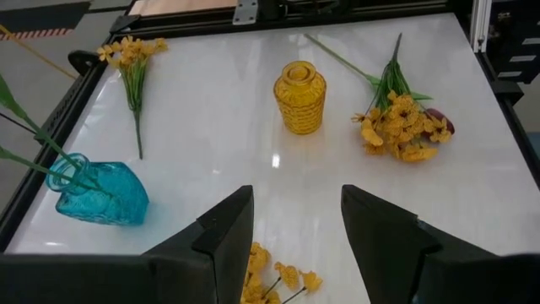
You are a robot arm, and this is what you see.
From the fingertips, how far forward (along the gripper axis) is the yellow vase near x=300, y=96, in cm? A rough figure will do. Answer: 26 centimetres or so.
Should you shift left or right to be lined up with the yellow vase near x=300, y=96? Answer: Looks like right.
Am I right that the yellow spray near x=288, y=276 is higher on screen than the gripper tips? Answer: No.
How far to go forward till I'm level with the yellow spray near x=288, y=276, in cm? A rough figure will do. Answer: Still 14 centimetres.
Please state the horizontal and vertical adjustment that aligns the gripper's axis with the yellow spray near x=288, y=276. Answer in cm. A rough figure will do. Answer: It's 1 centimetre to the right and 18 centimetres down in the gripper's frame.
